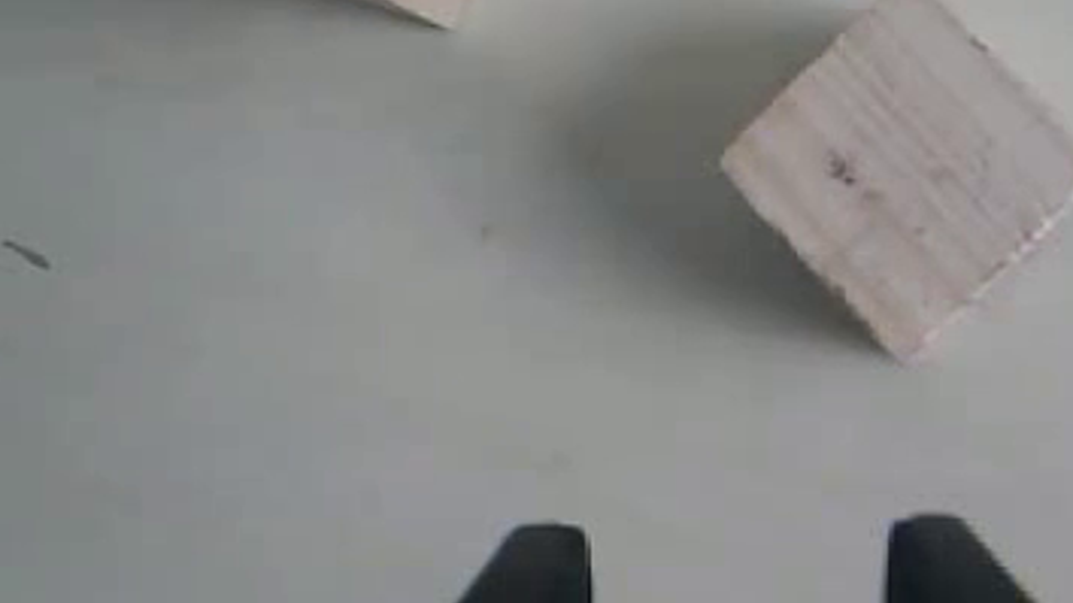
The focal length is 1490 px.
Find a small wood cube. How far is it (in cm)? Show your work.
Location: (910, 168)
Edge pixels: (813, 65), (1005, 267)
Size in the image = √((1005 − 813)² + (267 − 65)²) = 279 px
Actual size ≈ 5.0 cm
Distance = focal length × actual size ÷ size in the image = 1490 × 5.0 ÷ 279 = 26.7 cm
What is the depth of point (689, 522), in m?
0.319
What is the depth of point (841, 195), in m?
0.266
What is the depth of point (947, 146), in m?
0.262
